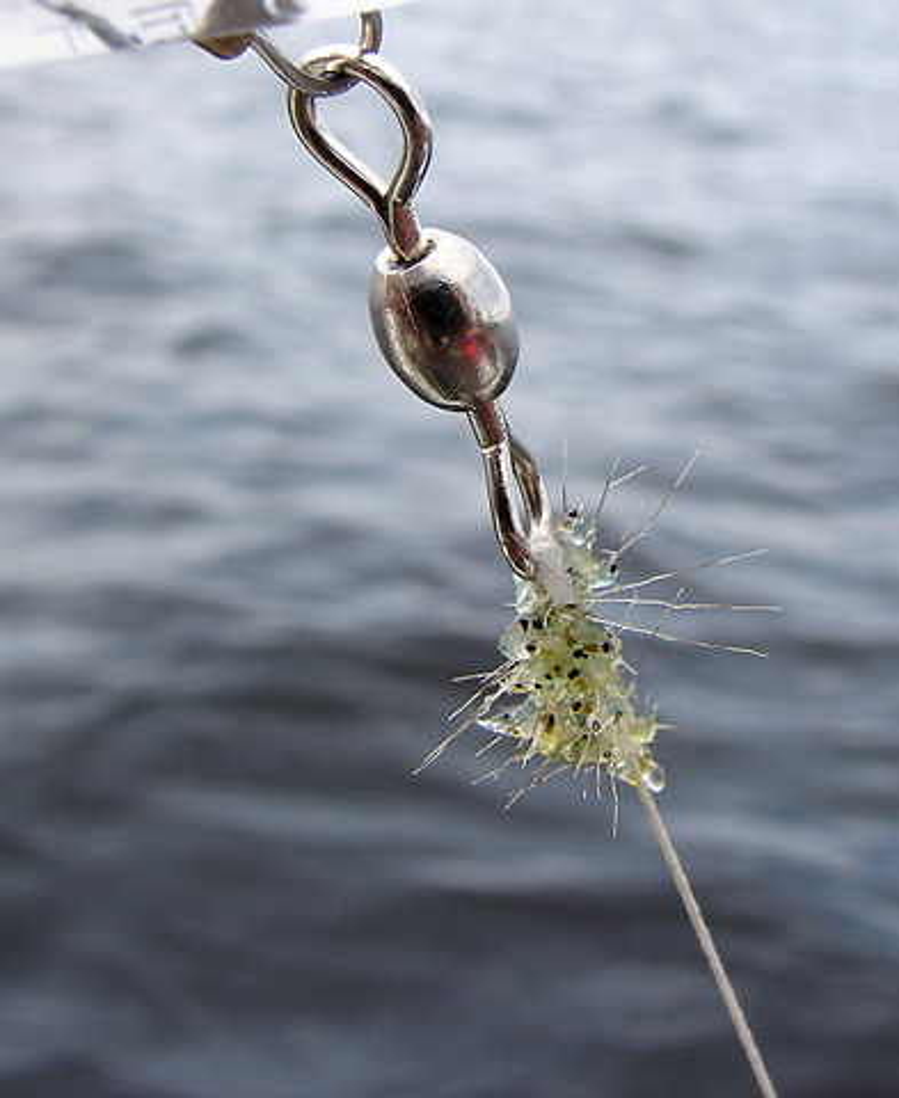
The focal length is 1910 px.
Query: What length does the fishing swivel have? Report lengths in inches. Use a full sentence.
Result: End to end, the fishing swivel spans about 0.9 inches.
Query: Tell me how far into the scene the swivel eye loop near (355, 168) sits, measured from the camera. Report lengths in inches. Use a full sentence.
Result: The estimated depth of the swivel eye loop near (355, 168) from the camera is 2.8 inches.
